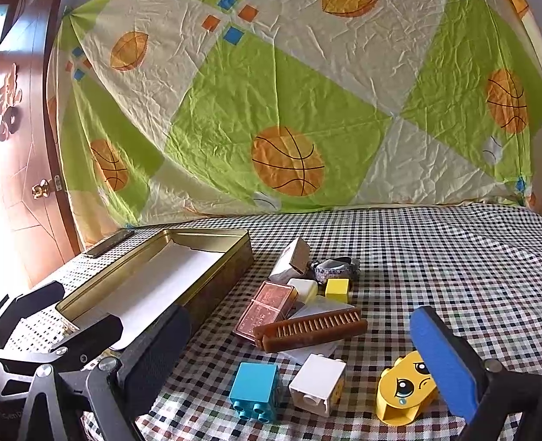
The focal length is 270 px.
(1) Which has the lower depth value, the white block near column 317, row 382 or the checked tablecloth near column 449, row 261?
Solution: The white block is closer.
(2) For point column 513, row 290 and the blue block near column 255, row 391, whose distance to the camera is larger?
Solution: Point column 513, row 290 lies farther out.
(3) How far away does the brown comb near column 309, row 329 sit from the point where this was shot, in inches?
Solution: Maybe 8.4 in.
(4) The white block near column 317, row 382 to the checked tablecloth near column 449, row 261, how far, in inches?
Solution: Just about 11.2 in.
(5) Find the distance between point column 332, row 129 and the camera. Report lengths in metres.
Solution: Estimated at 0.512 m.
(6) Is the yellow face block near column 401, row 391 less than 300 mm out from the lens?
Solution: Yes
